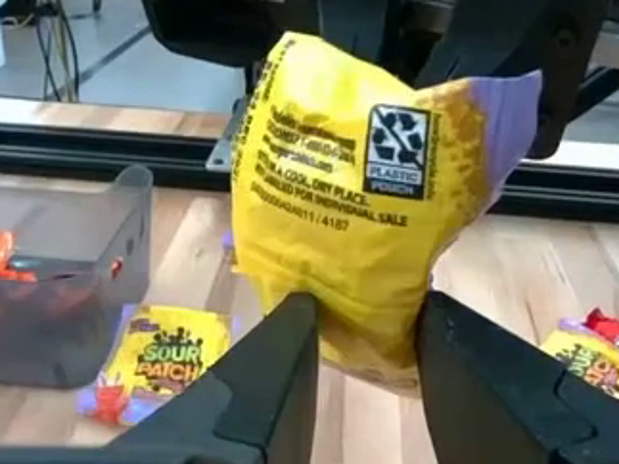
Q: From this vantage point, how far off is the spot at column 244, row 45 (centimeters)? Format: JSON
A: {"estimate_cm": 19.7}
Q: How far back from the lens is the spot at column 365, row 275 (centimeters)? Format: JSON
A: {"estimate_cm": 9.9}
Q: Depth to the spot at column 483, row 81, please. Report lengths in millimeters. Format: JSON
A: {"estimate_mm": 92}
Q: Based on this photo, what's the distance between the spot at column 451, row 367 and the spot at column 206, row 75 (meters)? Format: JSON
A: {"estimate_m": 3.421}
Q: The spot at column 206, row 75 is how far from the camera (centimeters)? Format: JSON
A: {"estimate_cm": 334.4}
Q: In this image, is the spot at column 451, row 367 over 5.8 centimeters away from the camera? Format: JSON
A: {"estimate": true}
